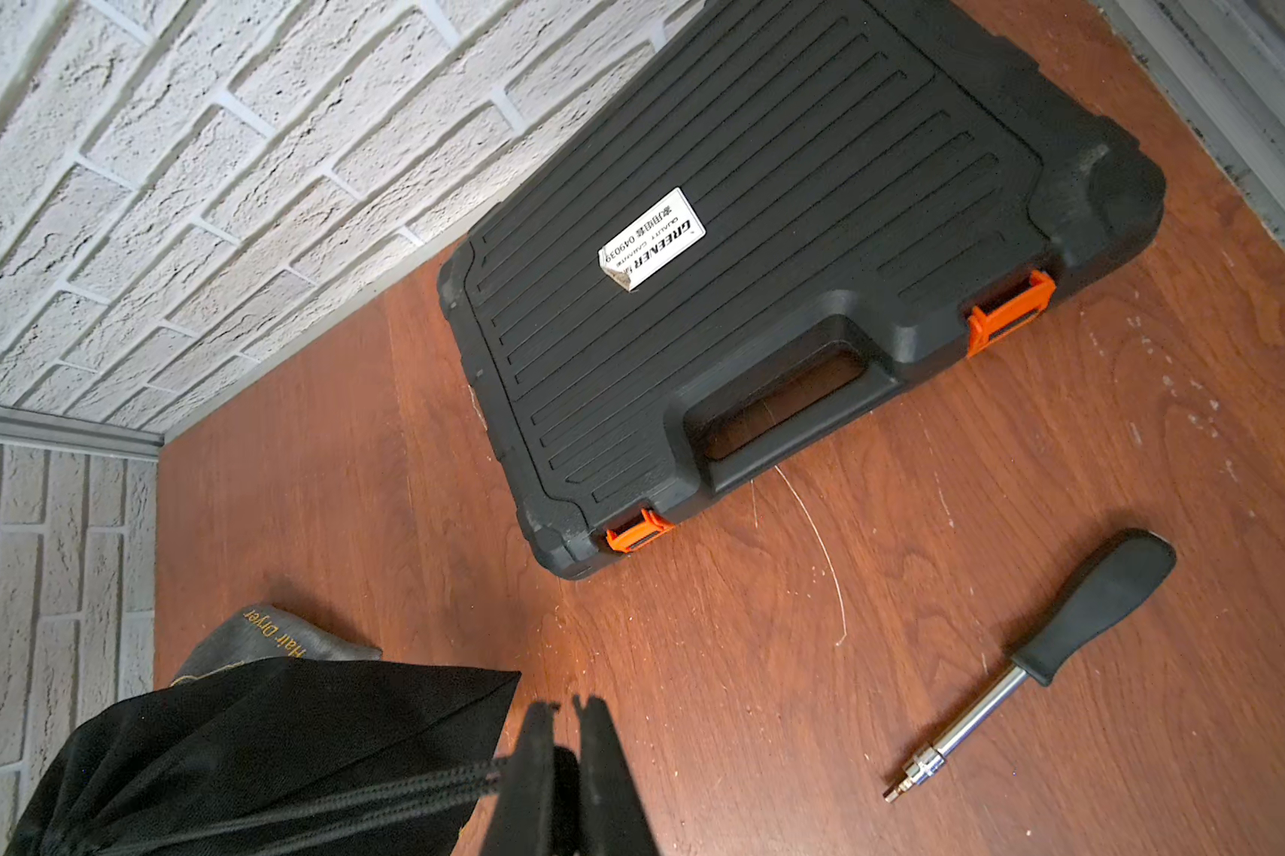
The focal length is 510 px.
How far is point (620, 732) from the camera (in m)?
0.37
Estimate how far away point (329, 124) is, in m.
0.44
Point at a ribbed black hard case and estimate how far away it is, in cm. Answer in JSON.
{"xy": [878, 158], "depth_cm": 25.9}
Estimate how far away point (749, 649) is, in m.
0.34
